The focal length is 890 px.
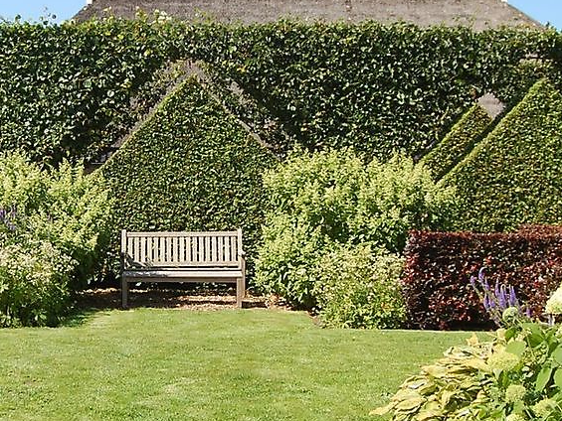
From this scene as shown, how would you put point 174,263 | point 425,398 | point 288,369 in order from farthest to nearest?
point 174,263
point 288,369
point 425,398

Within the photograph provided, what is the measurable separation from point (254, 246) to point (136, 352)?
16.5 feet

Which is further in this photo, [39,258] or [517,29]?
[517,29]

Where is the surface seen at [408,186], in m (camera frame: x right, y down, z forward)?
(1.52, -0.29, 11.24)

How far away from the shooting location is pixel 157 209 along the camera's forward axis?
42.3ft

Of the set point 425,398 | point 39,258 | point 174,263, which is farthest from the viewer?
point 174,263

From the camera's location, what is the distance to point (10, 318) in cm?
937

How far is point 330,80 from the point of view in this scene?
13.3m

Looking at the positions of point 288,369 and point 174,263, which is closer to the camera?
point 288,369

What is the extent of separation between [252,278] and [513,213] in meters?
3.91

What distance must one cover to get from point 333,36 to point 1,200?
5.50m

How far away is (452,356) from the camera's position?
19.1 feet

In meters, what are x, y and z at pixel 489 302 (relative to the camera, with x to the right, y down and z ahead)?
(1.38, 0.62, 6.26)

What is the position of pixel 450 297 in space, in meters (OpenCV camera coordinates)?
(1.80, 0.95, 10.04)

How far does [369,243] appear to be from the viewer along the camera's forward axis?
10.9 meters

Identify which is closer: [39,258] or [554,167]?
[39,258]

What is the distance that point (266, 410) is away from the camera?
20.7 feet

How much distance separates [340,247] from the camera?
11.0 metres

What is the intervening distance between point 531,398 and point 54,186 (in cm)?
862

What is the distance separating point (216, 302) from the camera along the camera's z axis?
1213cm

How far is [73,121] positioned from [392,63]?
15.5 ft

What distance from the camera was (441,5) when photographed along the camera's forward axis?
19.9m

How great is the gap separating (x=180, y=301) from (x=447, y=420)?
724 centimetres
